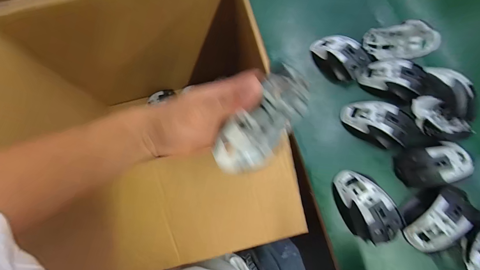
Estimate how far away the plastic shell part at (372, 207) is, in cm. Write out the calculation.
Endpoints: (341, 170), (389, 241)
Real span ≈ 13.6 cm
Apparent span = sqrt((389 - 341)^2 + (241 - 170)^2) = 86 px
Focal length ≈ 220 px
Distance = focal length * real span / apparent span = 220 * 13.6 / 86 = 34.8 cm
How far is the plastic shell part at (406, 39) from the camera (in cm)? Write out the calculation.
Endpoints: (365, 50), (439, 33)
Real span ≈ 14.5 cm
Apparent span = sqrt((439 - 365)^2 + (50 - 33)^2) = 76 px
Distance = focal length * real span / apparent span = 220 * 14.5 / 76 = 42.0 cm
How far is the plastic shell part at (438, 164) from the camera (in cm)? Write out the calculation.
Endpoints: (395, 174), (471, 158)
Real span ≈ 13.0 cm
Apparent span = sqrt((471 - 395)^2 + (174 - 158)^2) = 78 px
Distance = focal length * real span / apparent span = 220 * 13.0 / 78 = 36.7 cm
